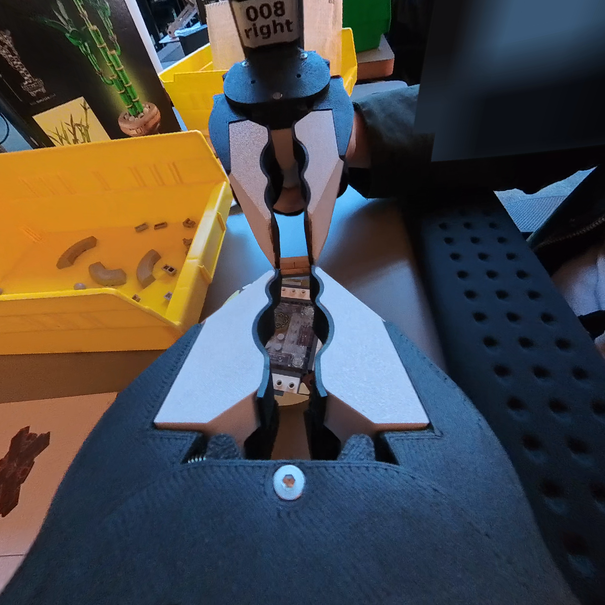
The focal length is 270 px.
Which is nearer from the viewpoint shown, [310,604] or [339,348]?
[310,604]

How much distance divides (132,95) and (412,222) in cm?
42.4

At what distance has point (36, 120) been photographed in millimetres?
307

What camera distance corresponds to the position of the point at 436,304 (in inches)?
9.03

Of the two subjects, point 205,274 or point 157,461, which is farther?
point 205,274

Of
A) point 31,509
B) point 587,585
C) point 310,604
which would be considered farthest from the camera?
point 31,509

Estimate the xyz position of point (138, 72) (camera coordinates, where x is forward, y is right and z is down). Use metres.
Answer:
(0.367, -0.231, -0.324)

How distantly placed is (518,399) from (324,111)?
0.220 m

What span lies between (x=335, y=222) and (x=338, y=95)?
157mm

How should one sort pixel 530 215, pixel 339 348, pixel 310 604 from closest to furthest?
pixel 310 604
pixel 339 348
pixel 530 215

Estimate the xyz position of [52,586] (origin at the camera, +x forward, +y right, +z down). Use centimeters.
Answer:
(4.0, -3.6, 4.1)

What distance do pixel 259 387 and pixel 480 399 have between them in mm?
170

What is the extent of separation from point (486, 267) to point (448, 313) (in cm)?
6.0

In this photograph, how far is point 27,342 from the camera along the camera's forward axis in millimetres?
223

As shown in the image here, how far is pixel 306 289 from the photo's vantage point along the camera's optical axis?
0.697 ft

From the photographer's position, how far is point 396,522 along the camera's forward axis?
0.152ft

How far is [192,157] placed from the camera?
290 millimetres

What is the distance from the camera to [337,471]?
0.173ft

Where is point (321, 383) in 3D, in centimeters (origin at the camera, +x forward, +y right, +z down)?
(7.4, 0.5, 2.2)

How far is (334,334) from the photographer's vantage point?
9.0cm

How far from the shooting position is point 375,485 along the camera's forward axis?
0.166 feet

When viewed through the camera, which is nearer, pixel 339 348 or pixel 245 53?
pixel 339 348
